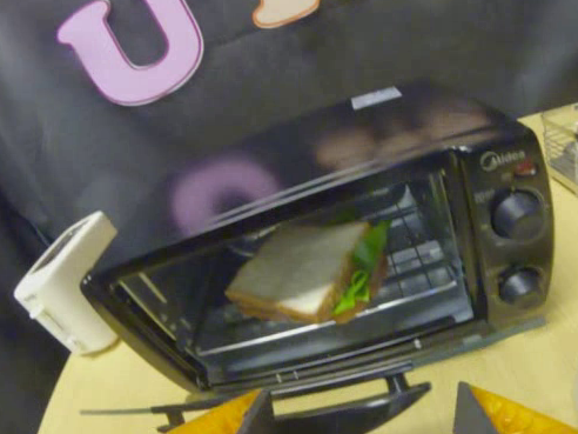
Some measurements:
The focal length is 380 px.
Tell me if the spot at (382, 64) is farther away than the toaster oven @ (356, 242). Answer in JSON.
Answer: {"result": true}
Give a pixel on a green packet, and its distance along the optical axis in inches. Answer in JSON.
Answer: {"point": null, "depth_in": null}
Give me the depth of the sandwich. Answer in inches. Answer in JSON.
Answer: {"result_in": 11.7}
